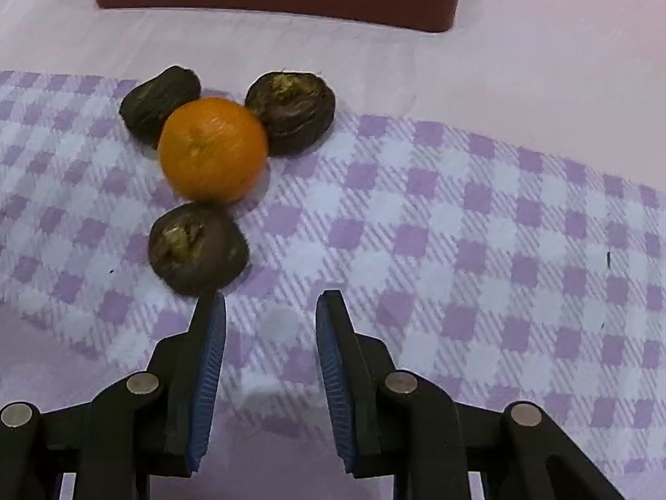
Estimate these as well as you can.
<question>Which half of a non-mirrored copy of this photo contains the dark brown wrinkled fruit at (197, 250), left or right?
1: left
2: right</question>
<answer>1</answer>
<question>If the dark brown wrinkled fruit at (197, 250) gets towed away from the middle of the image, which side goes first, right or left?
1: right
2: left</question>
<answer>2</answer>
